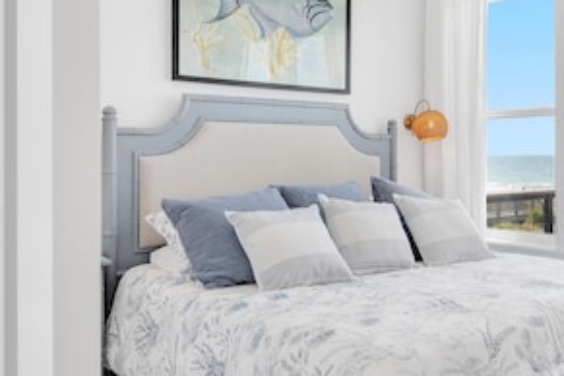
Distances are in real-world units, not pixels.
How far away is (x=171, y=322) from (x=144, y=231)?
83 centimetres

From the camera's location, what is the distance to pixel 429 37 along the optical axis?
14.6 ft

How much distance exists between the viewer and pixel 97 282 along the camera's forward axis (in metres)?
1.03

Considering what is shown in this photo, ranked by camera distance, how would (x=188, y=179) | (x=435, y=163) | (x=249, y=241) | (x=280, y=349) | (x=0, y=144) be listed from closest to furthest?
(x=0, y=144), (x=280, y=349), (x=249, y=241), (x=188, y=179), (x=435, y=163)

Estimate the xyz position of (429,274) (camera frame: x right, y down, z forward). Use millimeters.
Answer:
(696, 404, 2919)

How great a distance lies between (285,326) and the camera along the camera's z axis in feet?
7.07

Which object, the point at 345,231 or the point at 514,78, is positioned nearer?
the point at 345,231

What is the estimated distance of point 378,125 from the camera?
434cm

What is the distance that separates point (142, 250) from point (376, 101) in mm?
1848

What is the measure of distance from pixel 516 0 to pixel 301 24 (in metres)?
1.50

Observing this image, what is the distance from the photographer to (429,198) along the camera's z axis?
3.54 metres

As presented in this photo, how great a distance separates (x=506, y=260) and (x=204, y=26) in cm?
211

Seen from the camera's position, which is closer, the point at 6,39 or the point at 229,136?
the point at 6,39

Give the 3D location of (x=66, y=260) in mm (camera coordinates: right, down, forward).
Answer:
(-296, 101, 976)

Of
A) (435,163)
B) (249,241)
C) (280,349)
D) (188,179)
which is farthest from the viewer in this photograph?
(435,163)

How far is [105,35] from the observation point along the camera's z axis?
3385mm

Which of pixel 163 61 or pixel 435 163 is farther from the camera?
pixel 435 163

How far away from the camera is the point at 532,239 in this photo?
4.04 meters

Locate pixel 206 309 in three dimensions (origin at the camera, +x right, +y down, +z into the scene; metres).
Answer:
(-0.28, 0.47, 2.59)

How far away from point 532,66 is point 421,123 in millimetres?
834

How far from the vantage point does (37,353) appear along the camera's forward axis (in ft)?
2.40

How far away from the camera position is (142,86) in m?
3.54

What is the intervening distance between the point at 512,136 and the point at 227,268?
91.3 inches
